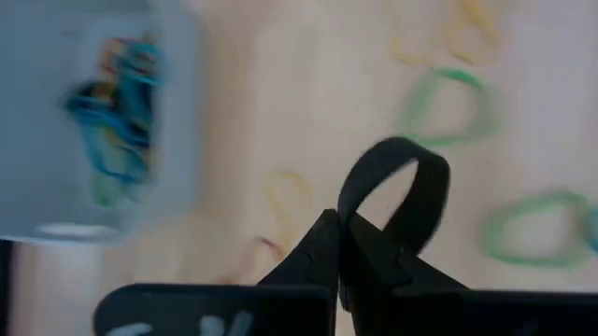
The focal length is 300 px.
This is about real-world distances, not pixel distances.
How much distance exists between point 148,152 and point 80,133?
0.250 ft

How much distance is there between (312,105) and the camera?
9.20 inches

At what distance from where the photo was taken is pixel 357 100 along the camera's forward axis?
22.6cm

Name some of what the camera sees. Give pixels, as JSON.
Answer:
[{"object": "black rubber band", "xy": [397, 188]}]

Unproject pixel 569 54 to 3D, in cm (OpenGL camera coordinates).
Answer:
(17.6, 7.7, -19.8)

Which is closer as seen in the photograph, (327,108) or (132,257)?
(327,108)

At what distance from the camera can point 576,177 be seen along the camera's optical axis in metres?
0.197

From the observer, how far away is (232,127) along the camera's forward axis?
247 millimetres

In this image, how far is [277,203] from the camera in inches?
9.41

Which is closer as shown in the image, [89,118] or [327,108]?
[327,108]

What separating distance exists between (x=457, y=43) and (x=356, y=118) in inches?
3.41

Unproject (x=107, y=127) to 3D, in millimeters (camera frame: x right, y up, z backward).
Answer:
(-170, 39, -264)

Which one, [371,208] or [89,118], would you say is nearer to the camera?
[371,208]

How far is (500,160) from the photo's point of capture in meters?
0.206

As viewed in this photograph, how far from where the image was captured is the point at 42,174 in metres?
0.256

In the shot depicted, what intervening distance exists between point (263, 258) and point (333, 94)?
0.139 meters

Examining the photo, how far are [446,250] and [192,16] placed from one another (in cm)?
27.3

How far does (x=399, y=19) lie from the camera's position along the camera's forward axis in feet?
0.722
